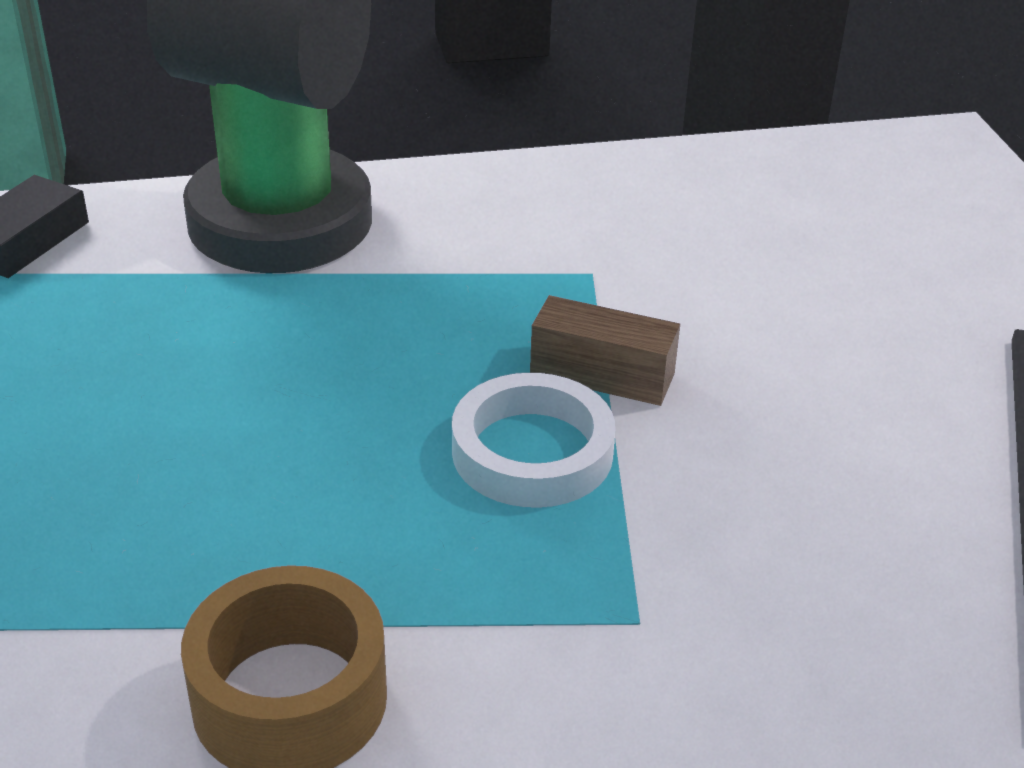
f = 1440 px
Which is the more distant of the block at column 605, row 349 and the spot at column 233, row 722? The block at column 605, row 349
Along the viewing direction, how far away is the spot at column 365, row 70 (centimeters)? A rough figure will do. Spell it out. Three hundred one centimetres
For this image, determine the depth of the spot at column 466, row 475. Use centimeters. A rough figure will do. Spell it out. Eighty-nine centimetres
